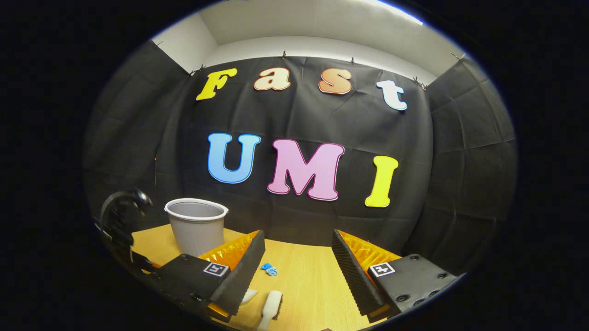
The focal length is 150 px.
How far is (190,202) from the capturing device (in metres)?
0.454

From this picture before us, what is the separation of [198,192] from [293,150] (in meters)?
0.647

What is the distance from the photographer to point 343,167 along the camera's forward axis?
2.270 ft

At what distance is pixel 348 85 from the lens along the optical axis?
70.0cm

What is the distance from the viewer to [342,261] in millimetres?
96

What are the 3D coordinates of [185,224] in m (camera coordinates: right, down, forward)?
(-0.287, 0.164, 0.277)

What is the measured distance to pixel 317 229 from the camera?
69.4 cm

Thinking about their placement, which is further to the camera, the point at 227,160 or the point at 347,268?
the point at 227,160

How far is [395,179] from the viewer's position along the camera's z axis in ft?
2.179

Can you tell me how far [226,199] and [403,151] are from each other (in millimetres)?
1037

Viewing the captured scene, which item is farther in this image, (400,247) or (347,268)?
(400,247)

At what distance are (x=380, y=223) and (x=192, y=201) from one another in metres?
0.919

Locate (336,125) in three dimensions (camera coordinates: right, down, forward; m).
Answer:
(0.209, -0.254, 0.700)

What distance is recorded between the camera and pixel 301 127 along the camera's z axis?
28.18 inches

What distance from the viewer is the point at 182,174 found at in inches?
30.35

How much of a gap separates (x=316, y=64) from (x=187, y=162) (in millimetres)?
1119

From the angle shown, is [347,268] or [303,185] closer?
[347,268]

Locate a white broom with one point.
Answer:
[271, 305]

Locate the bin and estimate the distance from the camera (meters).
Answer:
[197,225], 0.299 meters
